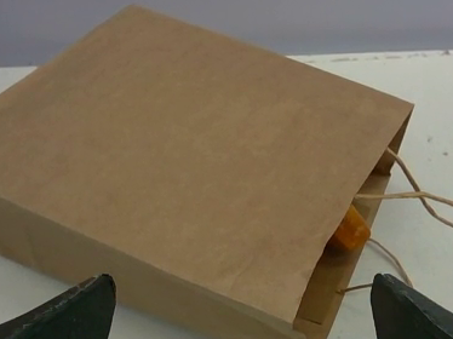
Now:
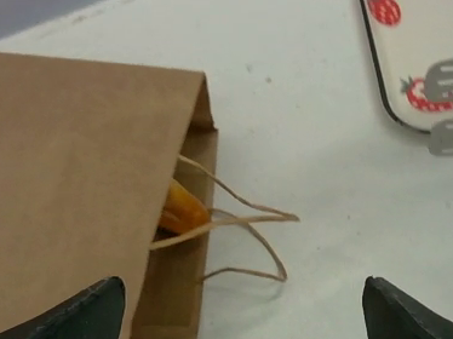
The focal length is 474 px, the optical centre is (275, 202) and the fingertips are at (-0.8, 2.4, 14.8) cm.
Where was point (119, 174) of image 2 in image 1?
[334, 142]
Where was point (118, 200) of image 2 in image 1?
[331, 157]
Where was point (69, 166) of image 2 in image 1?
[292, 124]
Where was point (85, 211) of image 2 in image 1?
[299, 157]
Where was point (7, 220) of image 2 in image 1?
[230, 146]
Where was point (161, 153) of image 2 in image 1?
[373, 140]
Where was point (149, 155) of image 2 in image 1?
[362, 137]
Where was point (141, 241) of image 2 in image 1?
[346, 190]
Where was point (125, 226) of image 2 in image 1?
[334, 176]
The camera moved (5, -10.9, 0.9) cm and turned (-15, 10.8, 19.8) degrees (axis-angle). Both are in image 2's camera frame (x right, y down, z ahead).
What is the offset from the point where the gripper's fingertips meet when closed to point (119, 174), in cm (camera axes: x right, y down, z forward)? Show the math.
In image 1: (334, 142)
Lens distortion: small
Corrected for the turn = (334, 142) rotated by (15, -10.8, -19.8) degrees = (199, 9)
Shift in y = 9 - 174 = -165 px
Pixels from centre = 9 - 202 = -193 px
Depth = (focal length * move down - pixels from centre * move ahead) / shift = (474 * (-10.9) - (-193) * 0.9) / (-165) = (-5166.6 - (-173.7)) / (-165) = -4992.9 / (-165) = 30.3 cm
Right of the camera = (x - centre x) * depth / focal length = (119 - 275) * 30.3 / 474 = -10.0 cm
Down from the camera = (y - centre y) * depth / focal length = (174 - 202) * 30.3 / 474 = -1.8 cm
From the fingertips = (right, down, depth) - fingertips = (-10.0, -1.8, 30.3) - (-0.8, 2.4, 14.8) = (-9.2, -4.2, 15.5) cm
If I closed now, would that point be between the fingertips? no
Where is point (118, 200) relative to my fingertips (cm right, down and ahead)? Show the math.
In image 1: (331, 157)
Lens distortion: small
Corrected for the turn = (331, 157) rotated by (15, -10.8, -19.8) degrees = (201, 26)
Shift in y = 26 - 200 = -174 px
Pixels from centre = 26 - 202 = -176 px
Depth = (focal length * move down - pixels from centre * move ahead) / shift = (474 * (-10.9) - (-176) * 0.9) / (-174) = (-5166.6 - (-158.4)) / (-174) = -5008.2 / (-174) = 28.8 cm
Right of the camera = (x - centre x) * depth / focal length = (118 - 275) * 28.8 / 474 = -9.5 cm
Down from the camera = (y - centre y) * depth / focal length = (200 - 202) * 28.8 / 474 = -0.1 cm
From the fingertips = (right, down, depth) - fingertips = (-9.5, -0.1, 28.8) - (-0.8, 2.4, 14.8) = (-8.7, -2.5, 14.0) cm
If I closed now, would that point be between the fingertips? no
